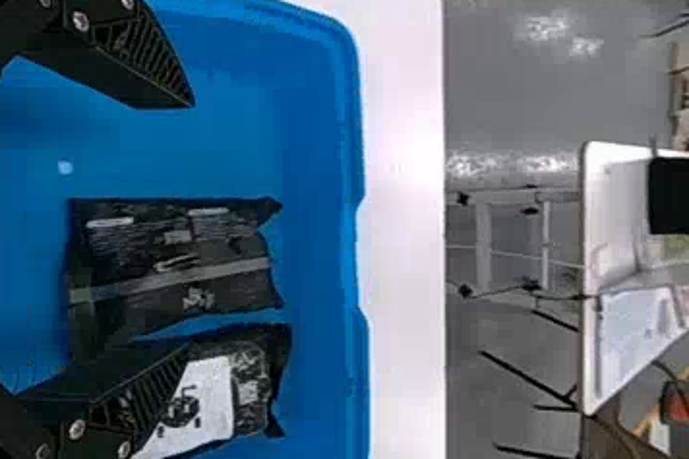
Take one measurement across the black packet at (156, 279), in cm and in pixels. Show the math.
Physical span ≈ 12.5 cm
Edge pixels: (68, 280), (271, 278)
Span in pixels = √((271 − 68)² + (280 − 278)²) = 203 px
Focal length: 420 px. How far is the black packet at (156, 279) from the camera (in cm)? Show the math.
Depth = focal length × physical span ÷ span in pixels = 420 × 12.5 ÷ 203 = 25.9 cm
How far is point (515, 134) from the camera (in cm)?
202.7
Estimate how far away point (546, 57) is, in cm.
215.9
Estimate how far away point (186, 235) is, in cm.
27.0
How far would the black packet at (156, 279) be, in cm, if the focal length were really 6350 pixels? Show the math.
Depth = focal length × physical span ÷ span in pixels = 6350 × 12.5 ÷ 203 = 391.0 cm
